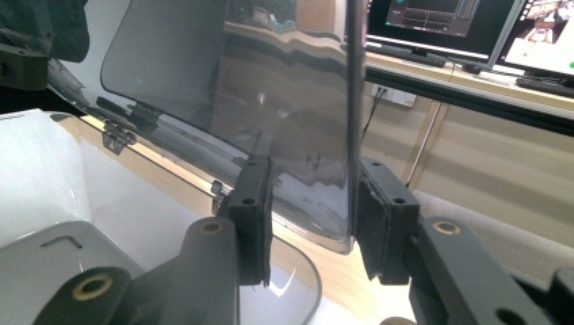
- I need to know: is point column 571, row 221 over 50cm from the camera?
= Yes
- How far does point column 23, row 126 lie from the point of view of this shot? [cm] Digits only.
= 19.9
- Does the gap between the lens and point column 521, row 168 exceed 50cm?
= Yes
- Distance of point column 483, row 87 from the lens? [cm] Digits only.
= 100.1
